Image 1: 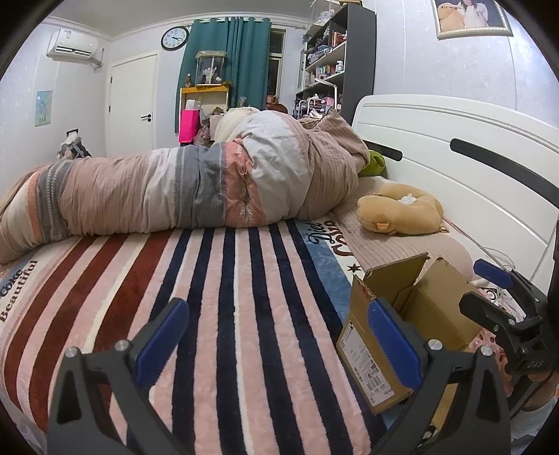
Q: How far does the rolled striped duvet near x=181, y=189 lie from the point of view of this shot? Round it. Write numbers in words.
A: fifty-five centimetres
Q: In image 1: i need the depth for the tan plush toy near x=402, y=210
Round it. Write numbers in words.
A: fifty-two centimetres
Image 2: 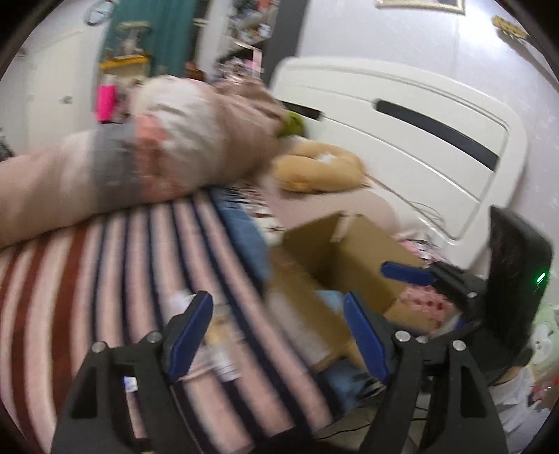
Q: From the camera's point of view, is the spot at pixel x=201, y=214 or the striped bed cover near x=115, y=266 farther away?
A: the spot at pixel x=201, y=214
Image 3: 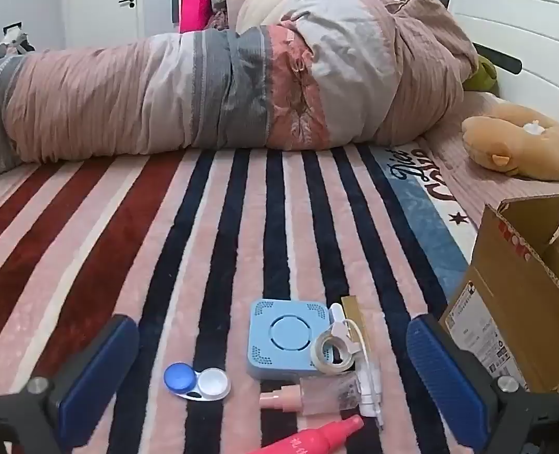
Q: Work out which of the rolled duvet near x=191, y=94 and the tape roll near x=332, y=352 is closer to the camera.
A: the tape roll
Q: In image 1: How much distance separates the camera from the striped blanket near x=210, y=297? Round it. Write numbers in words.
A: forty-one centimetres
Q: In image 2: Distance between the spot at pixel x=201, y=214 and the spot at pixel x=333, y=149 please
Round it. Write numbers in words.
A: fifty-one centimetres
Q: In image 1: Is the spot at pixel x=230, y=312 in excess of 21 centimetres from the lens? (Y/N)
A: Y
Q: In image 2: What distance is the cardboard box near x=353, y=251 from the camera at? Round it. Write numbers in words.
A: thirty-five centimetres
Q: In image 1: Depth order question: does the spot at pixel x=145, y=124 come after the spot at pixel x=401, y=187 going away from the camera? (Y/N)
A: Y
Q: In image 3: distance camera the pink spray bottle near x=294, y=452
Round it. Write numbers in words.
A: twenty centimetres
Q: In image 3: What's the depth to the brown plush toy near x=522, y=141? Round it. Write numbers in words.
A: forty-five centimetres
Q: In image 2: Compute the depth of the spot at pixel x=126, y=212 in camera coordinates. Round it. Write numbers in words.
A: fifty-two centimetres
